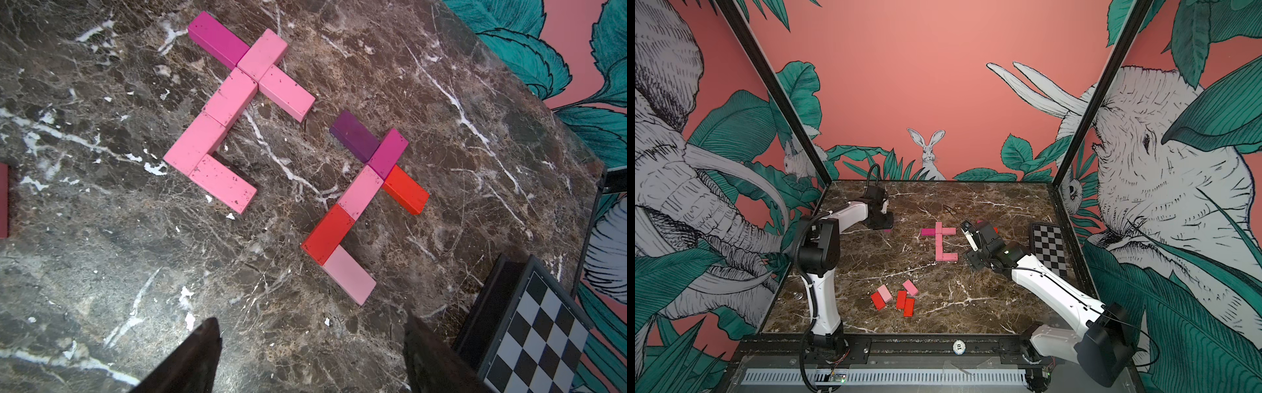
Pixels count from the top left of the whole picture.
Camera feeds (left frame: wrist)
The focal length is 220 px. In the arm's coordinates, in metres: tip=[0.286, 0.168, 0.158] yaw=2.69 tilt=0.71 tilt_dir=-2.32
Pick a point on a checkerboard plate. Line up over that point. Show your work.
Checkerboard plate: pixel (543, 340)
Spot straight below the gripper: (277, 282)
Gap right in the image ≈ 0.322 m
Gap up in the image ≈ -0.067 m
Image right, in the arm's axes = (cos(yaw), sin(yaw)) = (cos(2.69), sin(2.69)) = (-0.900, 0.436)
Image up, in the arm's axes = (-sin(yaw), cos(yaw)) = (-0.436, -0.900)
Move = gap right · image right + gap up · image up = 0.322 · (-0.900, 0.436) + (-0.067) · (-0.436, -0.900) = (-0.261, 0.201) m
Target = tip + move = (0.286, 0.168) + (-0.261, 0.201) = (0.025, 0.369) m
Length of the move = √((-0.261)² + 0.201²) = 0.329 m
Lined up to begin with (within 0.02 m)? 0.329 ≥ 0.02, so no
